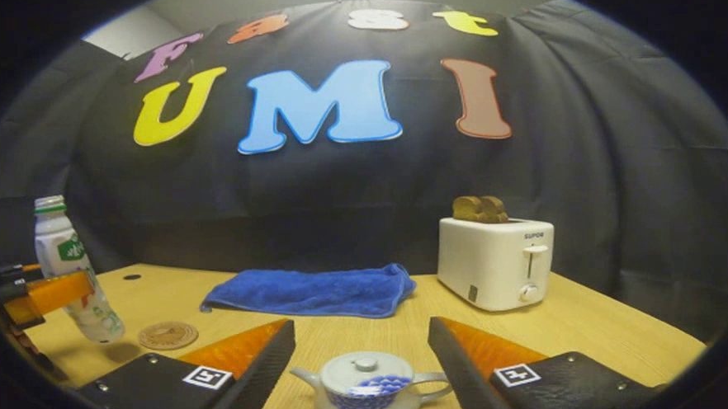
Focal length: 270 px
Between pixel 426,407 and pixel 275,67, the one closer to the camera is pixel 426,407.
The camera sees pixel 314,38 at a depth of 58.7 centimeters.
In the real scene, pixel 546,286 and pixel 314,38 are separated by 83.6 centimeters, point to point.
From the lens, pixel 208,210 is about 57.6 centimeters away.
Of pixel 365,247 and pixel 546,286, the one nearer the lens is pixel 546,286.
